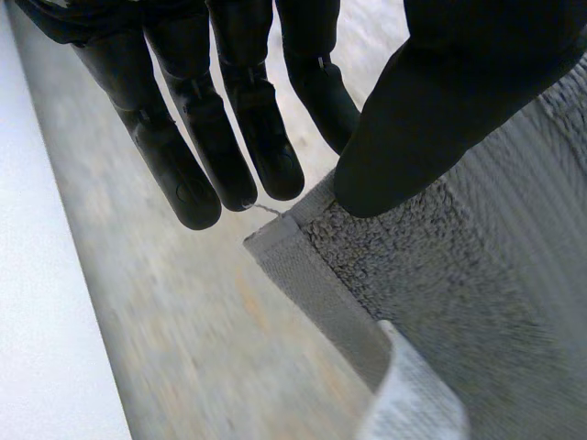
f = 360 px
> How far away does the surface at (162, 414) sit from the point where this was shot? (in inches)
About 19.1 inches
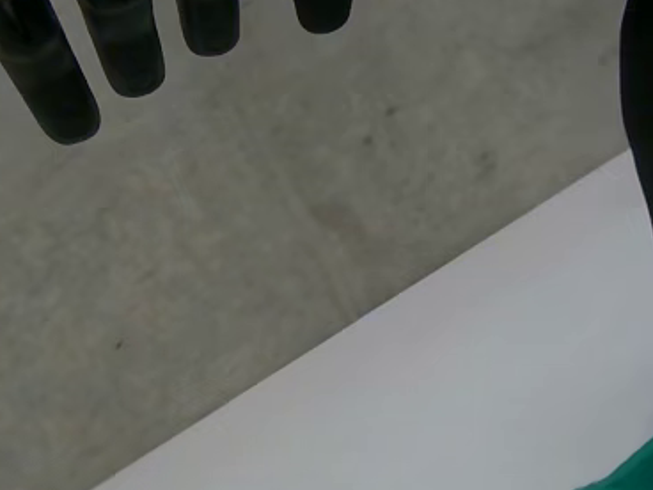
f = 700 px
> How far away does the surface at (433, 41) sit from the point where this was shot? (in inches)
About 29.1 inches
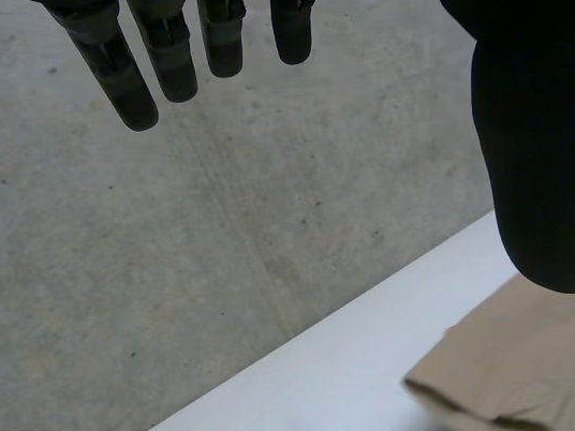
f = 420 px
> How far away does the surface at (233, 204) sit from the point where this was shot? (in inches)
About 25.3 inches
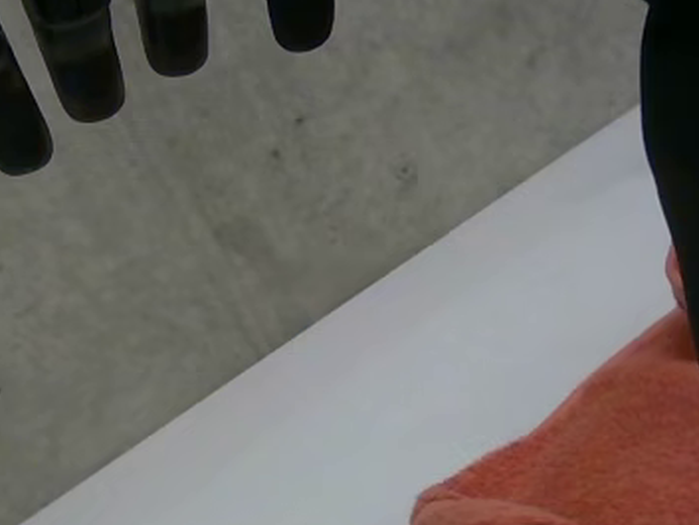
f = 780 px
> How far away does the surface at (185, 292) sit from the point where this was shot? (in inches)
About 26.5 inches
